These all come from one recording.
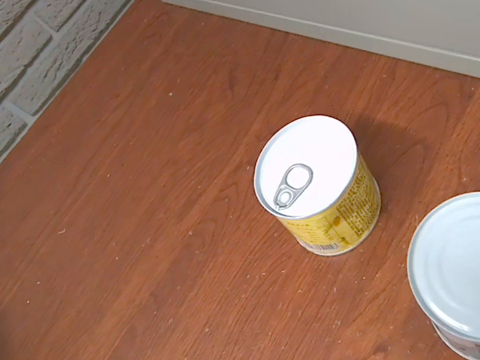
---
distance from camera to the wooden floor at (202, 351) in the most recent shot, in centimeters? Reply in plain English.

34 centimeters.

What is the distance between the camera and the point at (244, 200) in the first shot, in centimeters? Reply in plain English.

Roughly 39 centimeters.

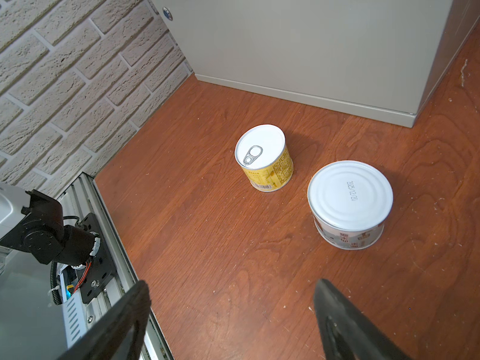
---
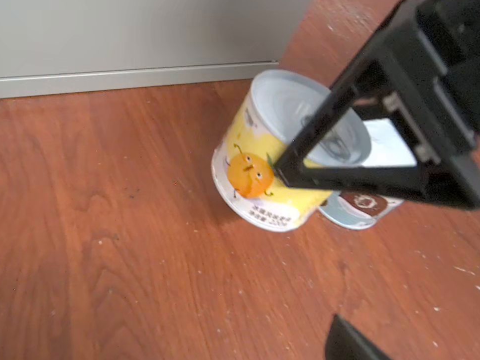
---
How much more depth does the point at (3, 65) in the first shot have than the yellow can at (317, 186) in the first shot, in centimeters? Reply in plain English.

40 centimeters more distance.

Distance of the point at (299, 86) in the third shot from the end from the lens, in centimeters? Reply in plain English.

The camera is 42 centimeters from the point at (299, 86) in the third shot from the end.

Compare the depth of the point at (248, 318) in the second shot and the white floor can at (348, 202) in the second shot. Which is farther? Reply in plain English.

It would be the point at (248, 318) in the second shot.

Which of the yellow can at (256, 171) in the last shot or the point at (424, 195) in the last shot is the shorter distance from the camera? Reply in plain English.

The point at (424, 195) in the last shot, I think.

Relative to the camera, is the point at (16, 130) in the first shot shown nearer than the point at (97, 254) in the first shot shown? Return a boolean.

false

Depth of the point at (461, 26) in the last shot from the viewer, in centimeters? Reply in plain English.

It's roughly 12 centimeters from the lens.

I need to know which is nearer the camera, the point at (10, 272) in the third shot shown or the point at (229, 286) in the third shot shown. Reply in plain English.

The point at (10, 272) in the third shot shown is nearer the lens.

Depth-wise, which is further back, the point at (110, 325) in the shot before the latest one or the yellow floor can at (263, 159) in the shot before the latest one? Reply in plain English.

I'd go with the yellow floor can at (263, 159) in the shot before the latest one.

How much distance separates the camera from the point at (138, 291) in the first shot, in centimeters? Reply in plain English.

I'd estimate 40 centimeters.

